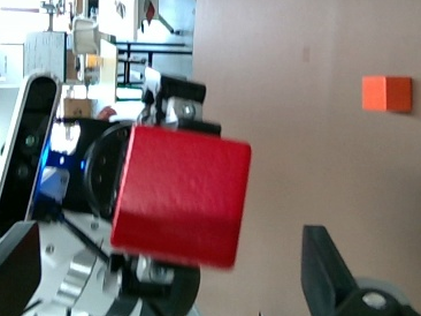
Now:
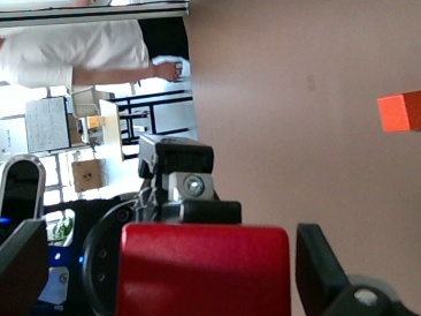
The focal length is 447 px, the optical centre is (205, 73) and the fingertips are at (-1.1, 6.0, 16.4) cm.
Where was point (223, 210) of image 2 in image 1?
[205, 131]
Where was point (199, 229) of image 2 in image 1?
[188, 136]
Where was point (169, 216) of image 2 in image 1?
[167, 126]
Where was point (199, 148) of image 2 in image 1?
[195, 84]
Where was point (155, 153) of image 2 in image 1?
[160, 84]
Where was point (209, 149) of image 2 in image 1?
[203, 87]
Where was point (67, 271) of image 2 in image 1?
[68, 175]
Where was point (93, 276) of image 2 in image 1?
[93, 177]
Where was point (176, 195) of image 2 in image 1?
[173, 114]
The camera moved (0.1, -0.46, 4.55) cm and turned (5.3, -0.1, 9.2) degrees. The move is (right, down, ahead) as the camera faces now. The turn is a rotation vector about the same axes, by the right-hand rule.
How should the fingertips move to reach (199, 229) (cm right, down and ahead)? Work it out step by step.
Same point in image 1: (188, 136)
Lens distortion: small
Corrected for the turn = (188, 136) rotated by (-5.3, 0.1, -9.2) degrees = (202, 181)
Disparity in y = 181 - 229 = -48 px
Pixels from centre = 181 - 73 = 108 px
Depth = (focal length · move down - pixels from centre · move ahead) / disparity = (447 · (-0.46) - 108 · 4.55) / (-48) = (-205.62 - 491.4) / (-48) = -697.02 / (-48) = 14.5 cm
Right of the camera = (x - centre x) · depth / focal length = (199 - 205) · 14.5 / 447 = -0.2 cm
Down from the camera = (y - centre y) · depth / focal length = (229 - 73) · 14.5 / 447 = 5.1 cm
From the fingertips = (right, down, depth) - fingertips = (-0.2, 5.1, 14.5) - (-1.1, 6.0, 16.4) = (0.9, -0.9, -1.9) cm
Would the fingertips close on that exact spot? maybe
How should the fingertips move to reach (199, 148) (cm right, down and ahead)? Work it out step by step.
Same point in image 1: (195, 84)
Lens distortion: small
Corrected for the turn = (195, 84) rotated by (-5.3, 0.1, -9.2) degrees = (201, 127)
Disparity in y = 127 - 148 = -21 px
Pixels from centre = 127 - 73 = 54 px
Depth = (focal length · move down - pixels from centre · move ahead) / disparity = (447 · (-0.46) - 54 · 4.55) / (-21) = (-205.62 - 245.7) / (-21) = -451.32 / (-21) = 21.5 cm
Right of the camera = (x - centre x) · depth / focal length = (199 - 205) · 21.5 / 447 = -0.3 cm
Down from the camera = (y - centre y) · depth / focal length = (148 - 73) · 21.5 / 447 = 3.6 cm
From the fingertips = (right, down, depth) - fingertips = (-0.3, 3.6, 21.5) - (-1.1, 6.0, 16.4) = (0.8, -2.4, 5.1) cm
Would the fingertips close on that exact spot? no
